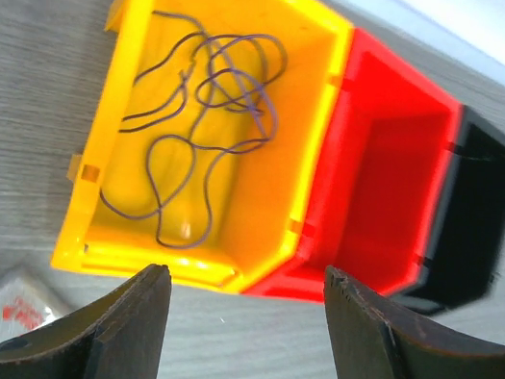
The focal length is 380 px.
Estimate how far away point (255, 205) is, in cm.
24.7
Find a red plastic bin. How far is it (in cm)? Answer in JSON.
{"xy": [387, 144], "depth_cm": 31.9}
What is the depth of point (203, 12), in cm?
22.8
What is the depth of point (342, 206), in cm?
33.7
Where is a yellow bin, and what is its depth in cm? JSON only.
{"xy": [259, 188], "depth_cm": 24.8}
